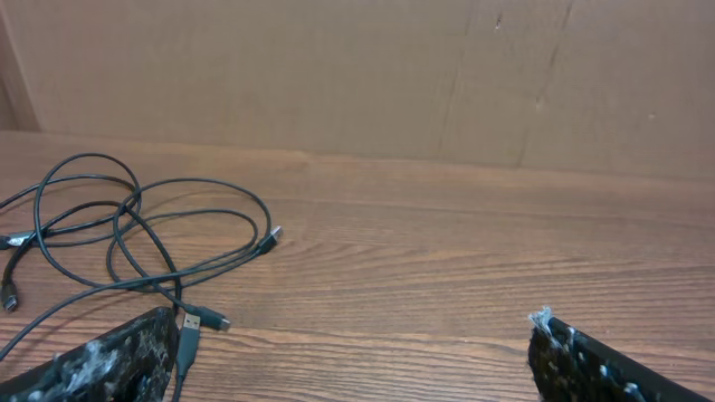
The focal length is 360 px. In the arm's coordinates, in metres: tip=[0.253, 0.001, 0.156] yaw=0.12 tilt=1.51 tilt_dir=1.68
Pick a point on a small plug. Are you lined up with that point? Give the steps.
Small plug: pixel (269, 241)
Where the gripper would land if lowered straight down: below the image
Error right in the image ≈ -0.078 m
Error up in the image ≈ 0.244 m
Image right, in the arm's axes = (cos(yaw), sin(yaw)) = (cos(0.12), sin(0.12)) = (0.993, 0.120)
Image up, in the arm's axes = (-sin(yaw), cos(yaw)) = (-0.120, 0.993)
Move = error right × image right + error up × image up = -0.078 × (0.993, 0.120) + 0.244 × (-0.120, 0.993) = (-0.107, 0.233) m
Target = tip + move = (0.253, 0.001) + (-0.107, 0.233) = (0.146, 0.234) m
Distance to move = √((-0.107)² + 0.233²) = 0.256 m
Lined up (within 0.02 m)? 0.256 ≥ 0.02, so no
